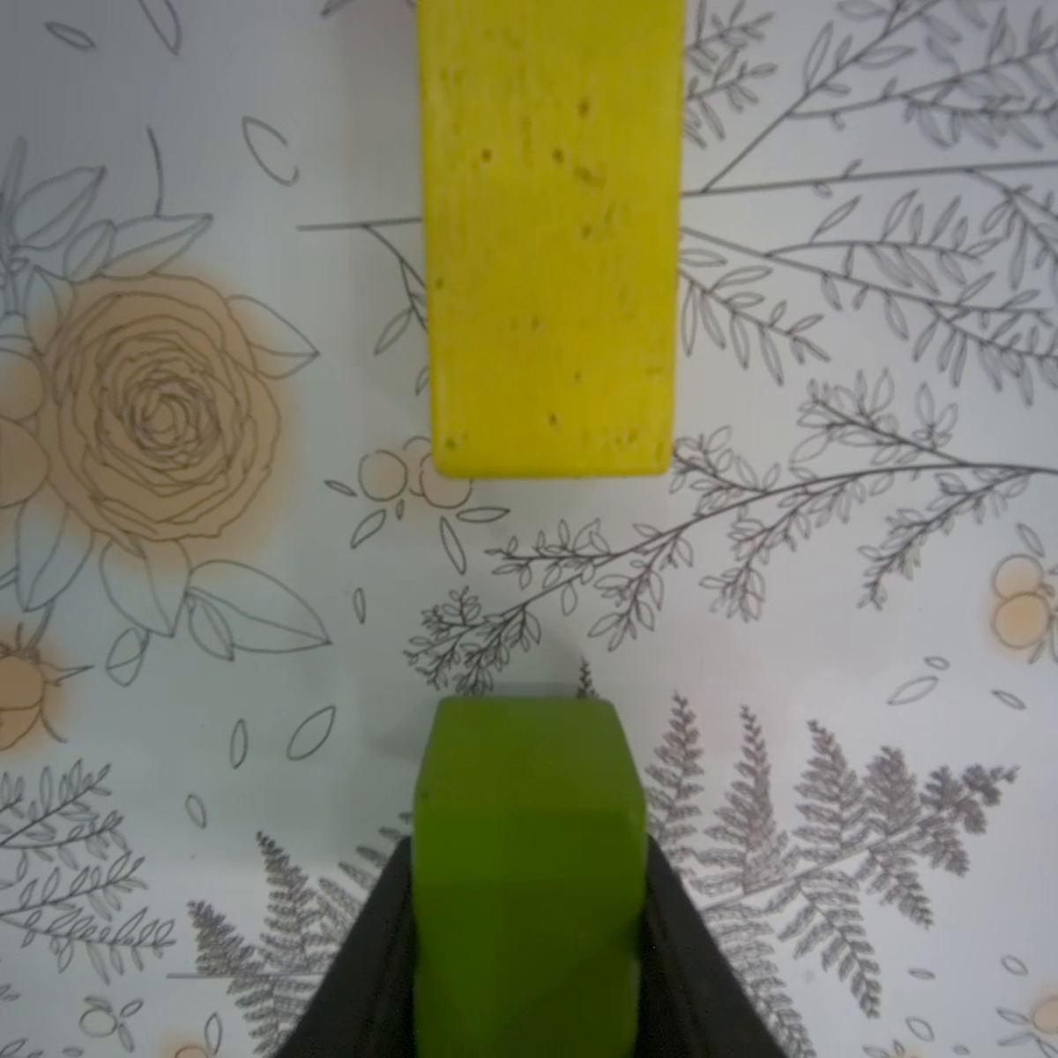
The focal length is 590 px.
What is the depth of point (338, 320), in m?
0.097
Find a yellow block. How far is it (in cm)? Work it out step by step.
Pixel: (551, 82)
Endpoints: (427, 238), (676, 238)
Apparent size = 676 - 427 = 249 px
Physical size ≈ 2.9 cm
Depth = focal length · physical size / apparent size = 590 · 2.9 / 249 = 6.9 cm
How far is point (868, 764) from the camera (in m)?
0.110
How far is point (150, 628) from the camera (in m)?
0.106
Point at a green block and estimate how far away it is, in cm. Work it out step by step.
Pixel: (528, 799)
Endpoints: (413, 878), (644, 878)
Apparent size = 644 - 413 = 231 px
Physical size ≈ 2.9 cm
Depth = focal length · physical size / apparent size = 590 · 2.9 / 231 = 7.4 cm
